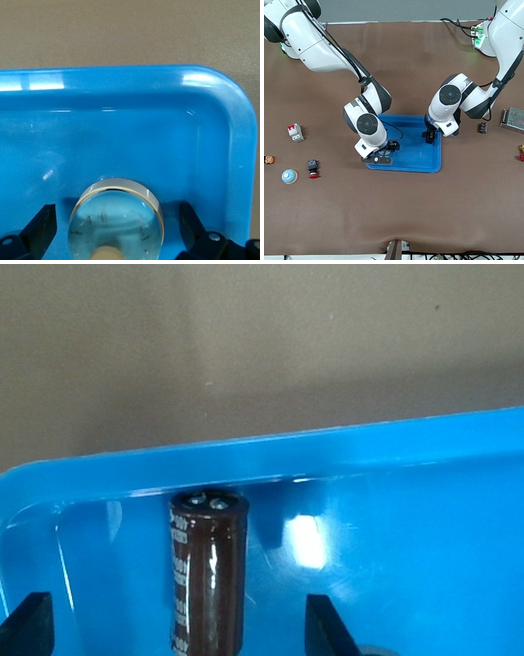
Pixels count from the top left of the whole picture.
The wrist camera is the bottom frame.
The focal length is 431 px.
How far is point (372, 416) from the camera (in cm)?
16.9
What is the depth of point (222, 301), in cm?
16.0
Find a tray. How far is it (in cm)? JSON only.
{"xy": [469, 518], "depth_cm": 17.6}
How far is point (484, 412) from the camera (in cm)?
13.7
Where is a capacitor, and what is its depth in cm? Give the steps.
Pixel: (207, 578)
Edge pixels: (174, 576), (244, 579)
Span in pixels = sqrt((244 - 174)**2 + (579 - 576)**2) = 70 px
Physical span ~ 2.6 cm
Distance = focal length * physical span / span in pixels = 431 * 2.6 / 70 = 16.0 cm
